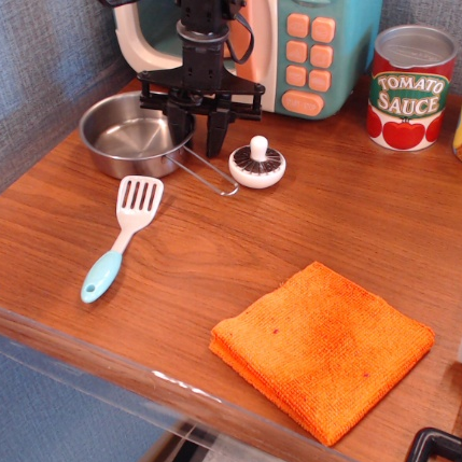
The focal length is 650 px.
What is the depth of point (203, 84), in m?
0.515
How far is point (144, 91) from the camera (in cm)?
53.2
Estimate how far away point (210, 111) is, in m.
0.538
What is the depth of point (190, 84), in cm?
51.6
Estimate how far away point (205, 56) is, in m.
0.499
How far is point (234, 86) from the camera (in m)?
0.526
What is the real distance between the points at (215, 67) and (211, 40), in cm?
2.6
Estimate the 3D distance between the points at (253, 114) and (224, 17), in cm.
8.2
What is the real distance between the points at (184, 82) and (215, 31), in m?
0.050
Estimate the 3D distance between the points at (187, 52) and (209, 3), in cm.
4.2
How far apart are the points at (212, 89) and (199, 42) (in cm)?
4.4
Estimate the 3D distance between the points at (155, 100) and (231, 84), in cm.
6.3
